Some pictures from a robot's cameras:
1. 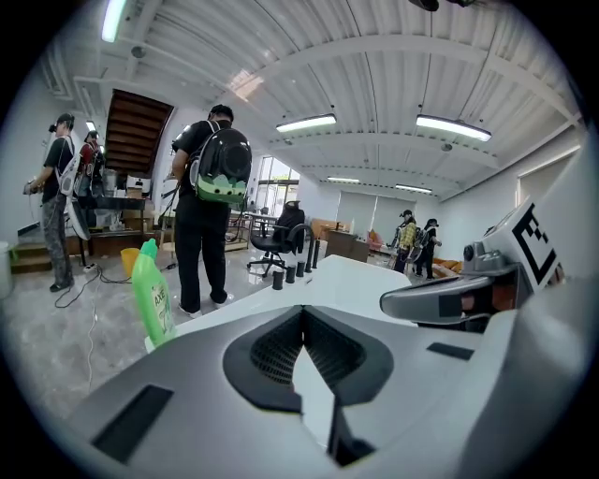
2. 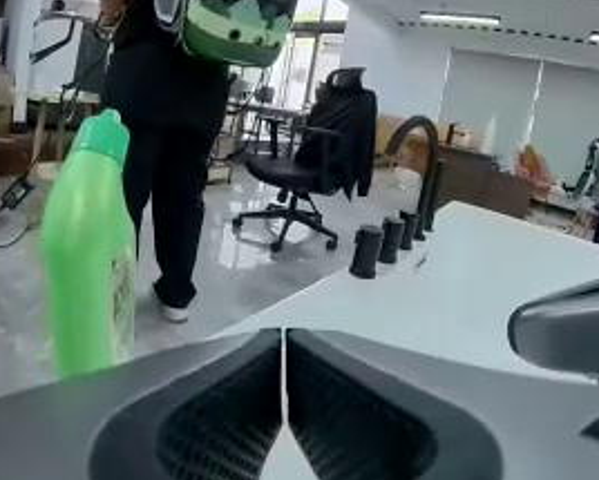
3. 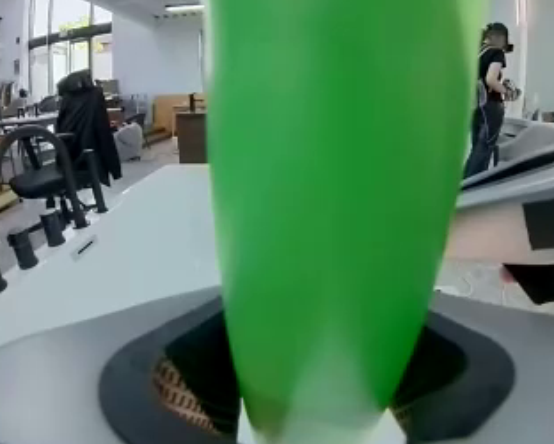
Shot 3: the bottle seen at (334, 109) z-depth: 4 centimeters
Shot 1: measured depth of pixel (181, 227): 77 centimeters
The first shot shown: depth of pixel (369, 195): 446 centimeters
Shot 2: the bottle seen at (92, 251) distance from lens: 16 centimeters
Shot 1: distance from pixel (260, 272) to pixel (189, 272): 119 centimeters
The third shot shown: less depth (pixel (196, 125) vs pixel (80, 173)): pixel (80, 173)
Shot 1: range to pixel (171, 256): 167 centimeters
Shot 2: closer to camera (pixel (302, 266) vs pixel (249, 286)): pixel (249, 286)
